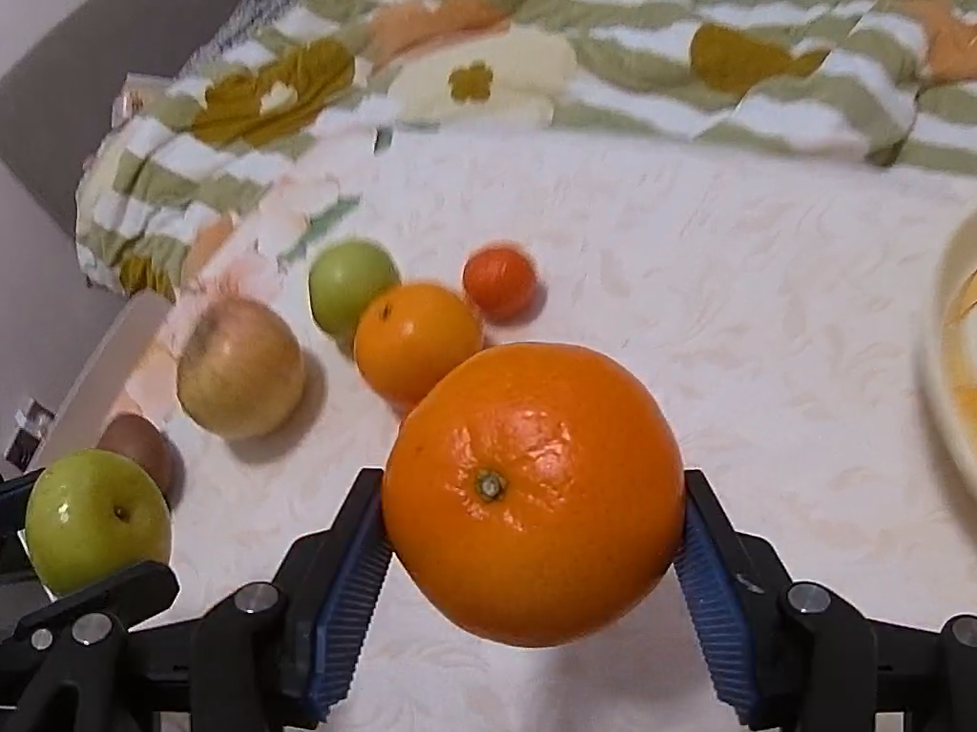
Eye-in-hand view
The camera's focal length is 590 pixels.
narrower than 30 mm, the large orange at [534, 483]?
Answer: No.
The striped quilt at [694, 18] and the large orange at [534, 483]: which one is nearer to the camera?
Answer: The large orange.
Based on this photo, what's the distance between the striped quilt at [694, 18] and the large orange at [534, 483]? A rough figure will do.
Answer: Approximately 762 mm.
